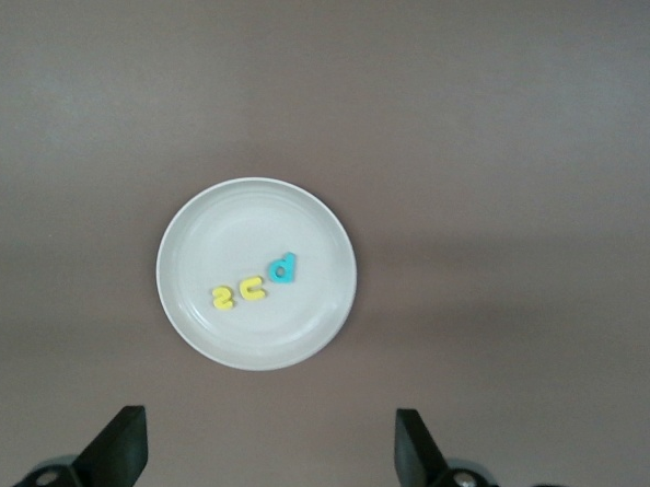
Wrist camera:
Input: Looking at the wrist camera feed, what's the up/down separation between the plate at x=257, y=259 and the gripper's pointing line?
Output: About 1.3 inches up.
Input: Along the approach vector, what's the offset from the TCP to the plate?
Output: Approx. 11.0 inches.
Input: Does the plate lie left or right of the jaws?
Output: Confirmed: left.
